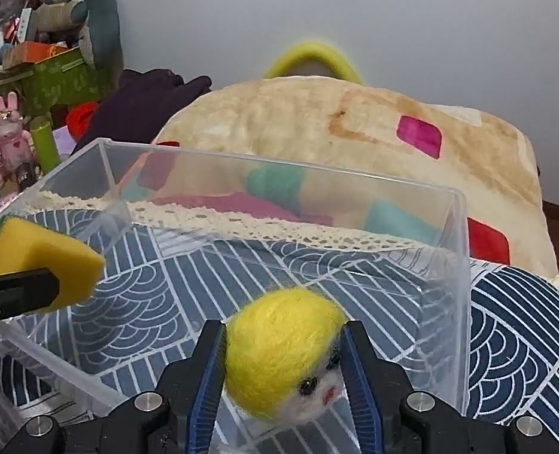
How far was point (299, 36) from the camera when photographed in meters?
1.31

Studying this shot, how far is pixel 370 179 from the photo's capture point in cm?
20.0

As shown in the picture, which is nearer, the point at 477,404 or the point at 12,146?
the point at 477,404

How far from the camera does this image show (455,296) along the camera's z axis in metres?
0.13

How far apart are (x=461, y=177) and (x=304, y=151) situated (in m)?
0.26

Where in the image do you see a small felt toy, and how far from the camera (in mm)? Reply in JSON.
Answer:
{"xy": [279, 360], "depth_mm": 102}

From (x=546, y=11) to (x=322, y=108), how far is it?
3.674 feet

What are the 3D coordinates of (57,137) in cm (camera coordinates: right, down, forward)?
(-68.1, -28.2, 97.2)

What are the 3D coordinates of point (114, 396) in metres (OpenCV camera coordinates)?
(-0.053, 0.053, 0.100)

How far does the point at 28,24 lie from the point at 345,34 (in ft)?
4.64

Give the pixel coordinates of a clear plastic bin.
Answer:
(455, 229)

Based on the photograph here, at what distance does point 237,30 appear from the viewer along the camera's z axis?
1.35 metres

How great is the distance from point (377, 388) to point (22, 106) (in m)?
1.72

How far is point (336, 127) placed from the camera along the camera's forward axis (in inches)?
23.63

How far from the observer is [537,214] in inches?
20.84

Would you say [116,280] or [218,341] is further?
[116,280]

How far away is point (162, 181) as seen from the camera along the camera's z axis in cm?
25.9

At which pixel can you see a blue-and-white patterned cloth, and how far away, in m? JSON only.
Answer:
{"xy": [518, 325], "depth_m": 0.172}

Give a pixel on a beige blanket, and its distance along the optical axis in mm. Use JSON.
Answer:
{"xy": [350, 127], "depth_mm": 601}

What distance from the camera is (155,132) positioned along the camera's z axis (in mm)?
682

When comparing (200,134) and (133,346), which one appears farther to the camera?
(200,134)
